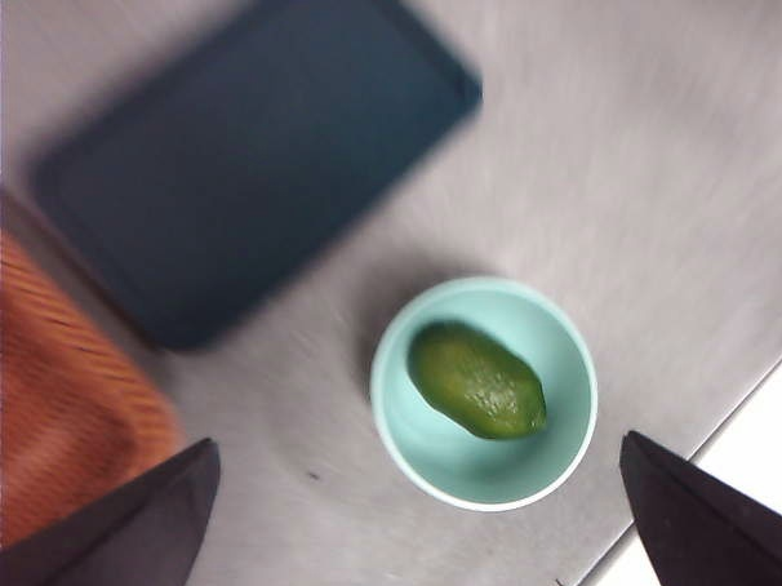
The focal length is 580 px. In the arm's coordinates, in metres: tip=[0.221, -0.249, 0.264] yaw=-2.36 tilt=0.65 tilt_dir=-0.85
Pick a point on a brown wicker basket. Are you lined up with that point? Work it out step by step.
Brown wicker basket: at (87, 425)
Spot straight below the gripper: (408, 473)
Gap right in the picture ≈ -0.183 m
Gap up in the picture ≈ 0.030 m
Picture right, in the arm's axes = (cos(yaw), sin(yaw)) = (cos(-2.36), sin(-2.36)) = (-0.710, -0.704)
Picture up, in the arm's axes = (-sin(yaw), cos(yaw)) = (0.704, -0.710)
Move = gap right · picture right + gap up · picture up = -0.183 · (-0.710, -0.704) + 0.030 · (0.704, -0.710) = (0.151, 0.108) m
Target = tip + move = (0.221, -0.249) + (0.151, 0.108) = (0.372, -0.141) m
Length of the move = √(0.151² + 0.108²) = 0.186 m
Lined up (within 0.02 m)? 0.186 ≥ 0.02, so no
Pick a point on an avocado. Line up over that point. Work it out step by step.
Avocado: at (469, 377)
Spot straight below the gripper: (408, 473)
Gap right in the picture ≈ 0.034 m
Gap up in the picture ≈ 0.052 m
Picture right, in the arm's axes = (cos(yaw), sin(yaw)) = (cos(-2.36), sin(-2.36)) = (-0.710, -0.704)
Picture up, in the arm's axes = (-sin(yaw), cos(yaw)) = (0.704, -0.710)
Move = gap right · picture right + gap up · picture up = 0.034 · (-0.710, -0.704) + 0.052 · (0.704, -0.710) = (0.012, -0.061) m
Target = tip + move = (0.221, -0.249) + (0.012, -0.061) = (0.233, -0.310) m
Length of the move = √(0.012² + (-0.061)²) = 0.062 m
Lined up to begin with (within 0.02 m)? 0.062 ≥ 0.02, so no
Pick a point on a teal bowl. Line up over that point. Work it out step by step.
Teal bowl: at (471, 471)
Spot straight below the gripper: (408, 473)
Gap right in the picture ≈ 0.037 m
Gap up in the picture ≈ 0.002 m
Picture right, in the arm's axes = (cos(yaw), sin(yaw)) = (cos(-2.36), sin(-2.36)) = (-0.710, -0.704)
Picture up, in the arm's axes = (-sin(yaw), cos(yaw)) = (0.704, -0.710)
Move = gap right · picture right + gap up · picture up = 0.037 · (-0.710, -0.704) + 0.002 · (0.704, -0.710) = (-0.025, -0.027) m
Target = tip + move = (0.221, -0.249) + (-0.025, -0.027) = (0.196, -0.276) m
Length of the move = √((-0.025)² + (-0.027)²) = 0.037 m
Lined up to begin with (within 0.02 m)? 0.037 ≥ 0.02, so no
